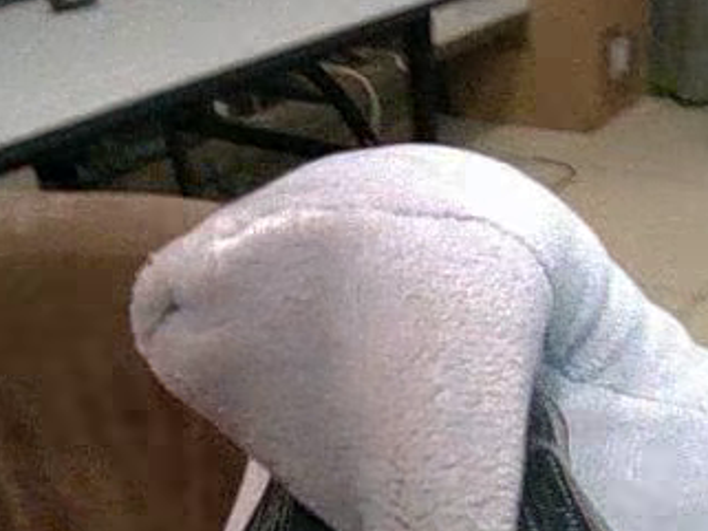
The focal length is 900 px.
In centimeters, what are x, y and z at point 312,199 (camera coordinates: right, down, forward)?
(-0.3, -0.5, 7.1)

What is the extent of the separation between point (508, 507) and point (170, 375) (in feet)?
0.102

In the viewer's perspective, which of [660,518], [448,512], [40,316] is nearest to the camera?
[448,512]

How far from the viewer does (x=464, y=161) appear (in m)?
0.080

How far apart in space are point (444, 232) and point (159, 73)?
815 mm

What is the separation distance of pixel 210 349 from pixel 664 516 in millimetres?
61

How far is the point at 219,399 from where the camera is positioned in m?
0.073

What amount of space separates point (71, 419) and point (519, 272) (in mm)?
458

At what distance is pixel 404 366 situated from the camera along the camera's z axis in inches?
2.49

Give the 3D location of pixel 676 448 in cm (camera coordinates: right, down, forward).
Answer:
(3.9, 2.2, 10.8)

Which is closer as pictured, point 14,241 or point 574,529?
point 574,529

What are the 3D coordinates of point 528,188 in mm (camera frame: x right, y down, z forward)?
(16, -7, 84)

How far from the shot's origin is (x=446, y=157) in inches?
3.14

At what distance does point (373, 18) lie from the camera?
95.6cm

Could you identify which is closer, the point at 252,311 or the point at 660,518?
the point at 252,311

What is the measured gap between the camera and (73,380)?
0.491 meters

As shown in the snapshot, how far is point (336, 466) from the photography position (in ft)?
0.215

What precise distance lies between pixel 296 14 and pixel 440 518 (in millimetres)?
984

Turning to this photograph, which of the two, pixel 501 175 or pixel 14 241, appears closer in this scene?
pixel 501 175

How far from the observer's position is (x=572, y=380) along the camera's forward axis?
107mm

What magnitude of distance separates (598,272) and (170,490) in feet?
1.313

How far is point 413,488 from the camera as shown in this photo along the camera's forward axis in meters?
0.061

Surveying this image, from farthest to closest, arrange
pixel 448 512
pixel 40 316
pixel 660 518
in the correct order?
pixel 40 316 > pixel 660 518 > pixel 448 512
